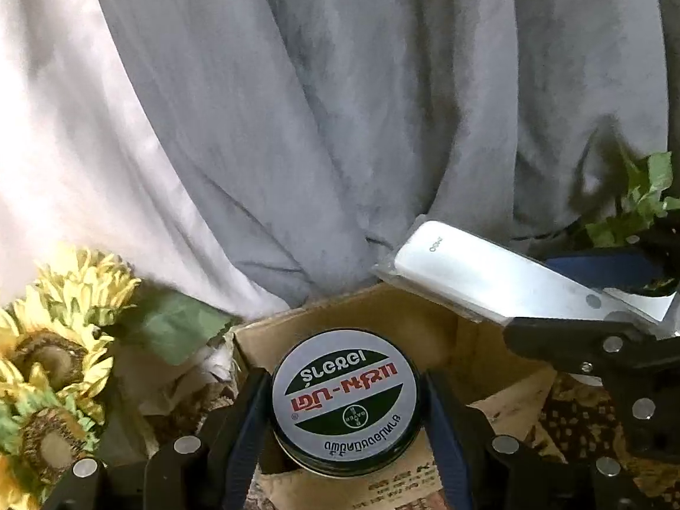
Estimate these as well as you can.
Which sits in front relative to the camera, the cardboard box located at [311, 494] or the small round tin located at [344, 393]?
the small round tin

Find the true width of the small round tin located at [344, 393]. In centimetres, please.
4 cm

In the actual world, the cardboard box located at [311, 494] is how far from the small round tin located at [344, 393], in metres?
0.15 m

